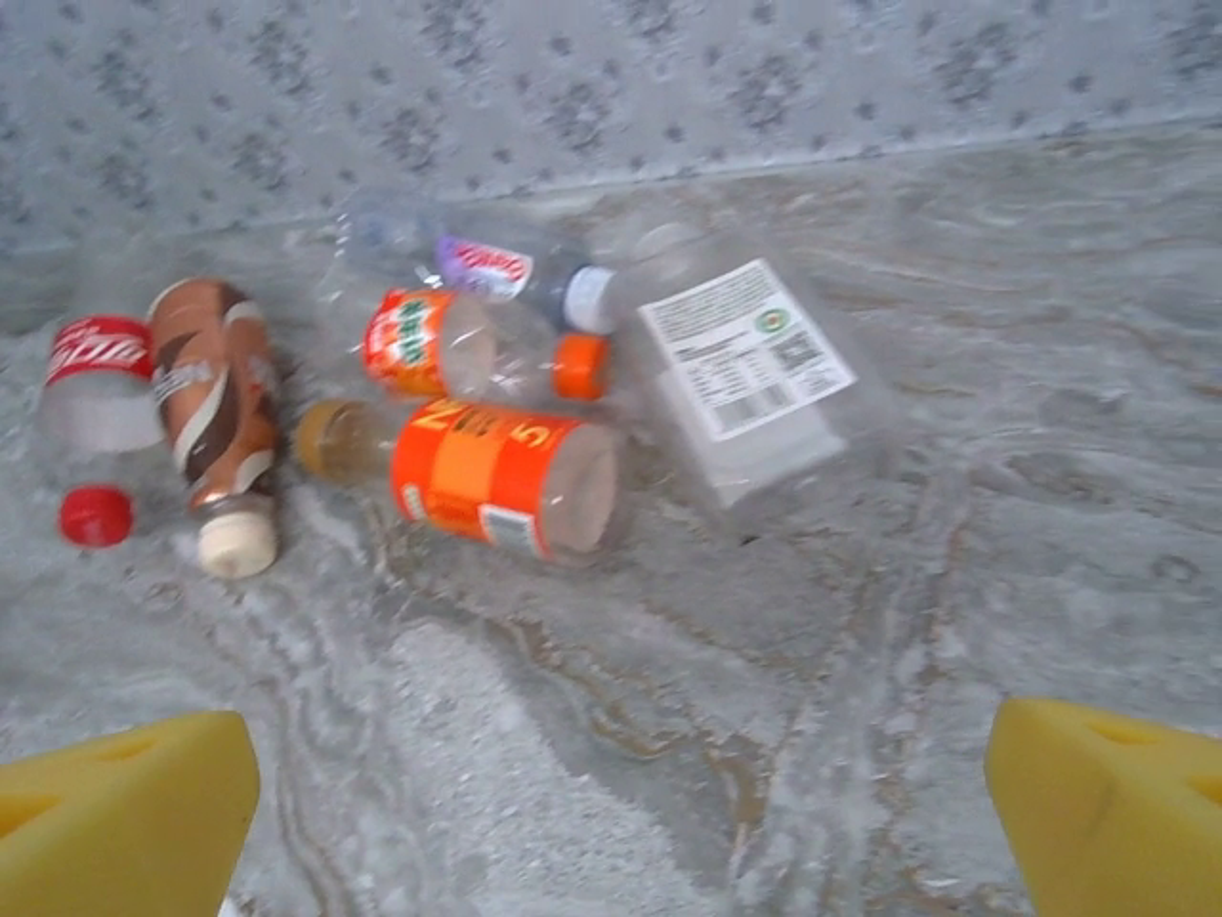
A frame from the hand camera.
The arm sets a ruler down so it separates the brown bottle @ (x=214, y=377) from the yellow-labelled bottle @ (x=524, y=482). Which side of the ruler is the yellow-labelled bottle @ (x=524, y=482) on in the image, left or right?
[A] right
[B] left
[A]

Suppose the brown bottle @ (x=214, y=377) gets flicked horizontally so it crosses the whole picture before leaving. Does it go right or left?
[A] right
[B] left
[A]

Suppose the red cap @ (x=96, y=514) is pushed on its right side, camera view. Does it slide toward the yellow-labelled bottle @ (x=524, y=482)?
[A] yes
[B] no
[B]

